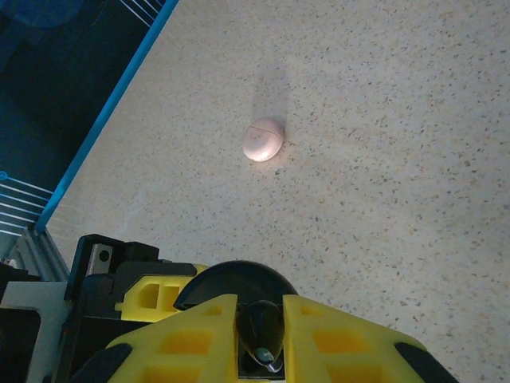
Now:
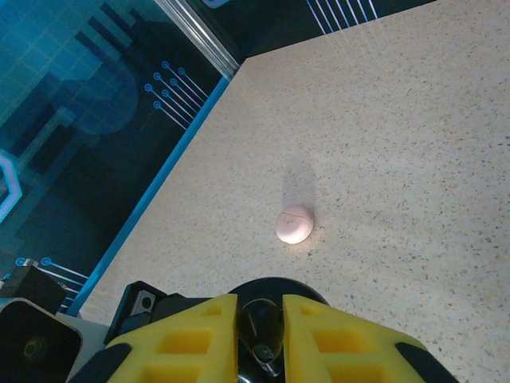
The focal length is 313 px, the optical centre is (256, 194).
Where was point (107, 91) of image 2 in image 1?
out of view
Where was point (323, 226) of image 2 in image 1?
[294, 143]
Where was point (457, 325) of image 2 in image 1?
[419, 251]
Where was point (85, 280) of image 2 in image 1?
[50, 195]
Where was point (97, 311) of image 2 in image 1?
[64, 224]
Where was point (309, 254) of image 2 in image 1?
[276, 173]
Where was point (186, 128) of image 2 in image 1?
[150, 24]
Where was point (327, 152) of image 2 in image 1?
[305, 57]
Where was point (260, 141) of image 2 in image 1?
[231, 42]
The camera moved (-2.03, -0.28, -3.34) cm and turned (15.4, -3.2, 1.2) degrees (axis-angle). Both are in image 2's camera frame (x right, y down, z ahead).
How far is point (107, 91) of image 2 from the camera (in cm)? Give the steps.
Match in image 1: out of view, so can't triangulate
Depth ≈ 69.1 cm
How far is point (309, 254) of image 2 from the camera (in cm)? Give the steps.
Match in image 1: (276, 173)
Lens distortion: small
Corrected for the turn = (276, 173) rotated by (-15.4, 3.2, -1.2) degrees = (295, 258)
Shift in x = 295 − 309 = -14 px
Pixels from centre = 295 − 256 = 39 px
Depth = (focal length × move right − pixels from centre × move ahead) ÷ shift = (313 × (-2.03) − 39 × (-3.34)) ÷ (-14) = (-635.39 − (-130.26)) ÷ (-14) = -505.13 ÷ (-14) = 36.1 cm
